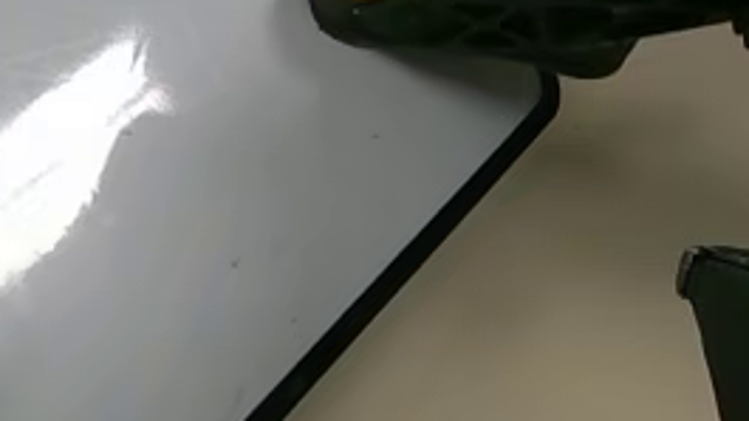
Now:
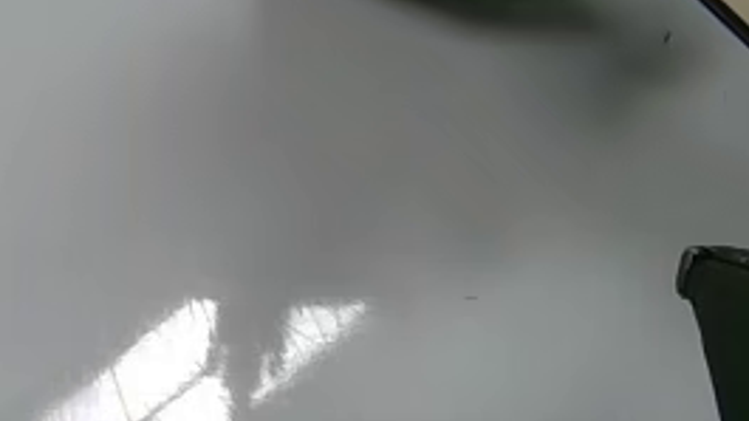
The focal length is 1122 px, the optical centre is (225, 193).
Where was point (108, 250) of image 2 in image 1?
out of view
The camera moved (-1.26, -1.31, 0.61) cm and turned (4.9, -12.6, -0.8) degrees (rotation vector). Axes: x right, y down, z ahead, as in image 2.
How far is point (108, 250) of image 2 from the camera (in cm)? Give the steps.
Same point in image 1: out of view, so can't triangulate
Estimated depth ≈ 17.9 cm
